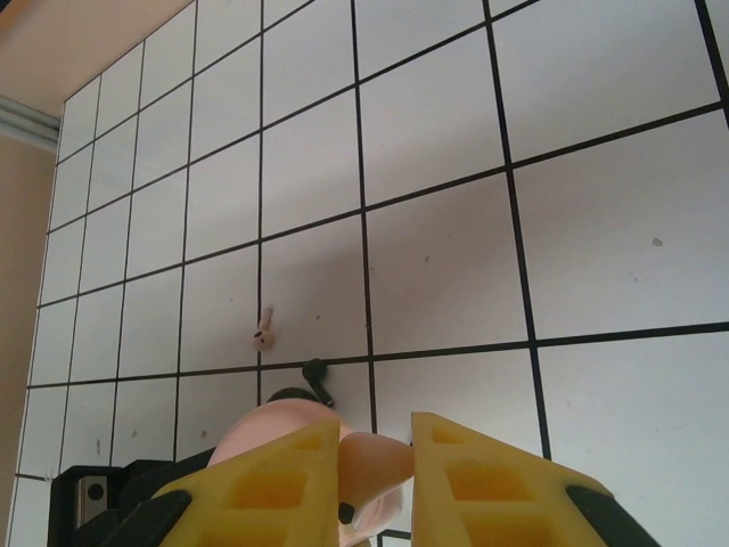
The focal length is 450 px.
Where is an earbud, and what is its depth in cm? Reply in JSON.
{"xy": [264, 339], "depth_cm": 33.4}
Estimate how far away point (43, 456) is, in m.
0.50
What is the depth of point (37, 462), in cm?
50.5
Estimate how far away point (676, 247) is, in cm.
20.5
